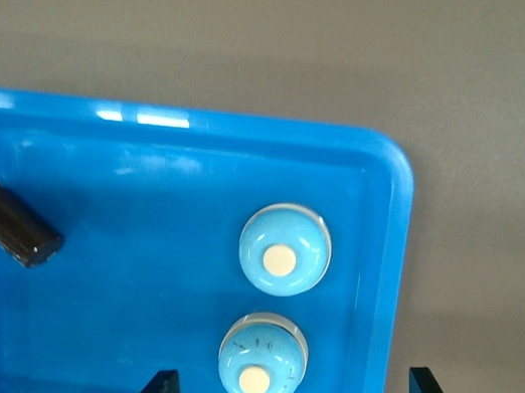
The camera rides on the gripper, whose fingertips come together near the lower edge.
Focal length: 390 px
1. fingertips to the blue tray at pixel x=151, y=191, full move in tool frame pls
109 mm to the left, 76 mm up, 124 mm forward
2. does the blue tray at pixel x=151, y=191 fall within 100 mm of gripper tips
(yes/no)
no
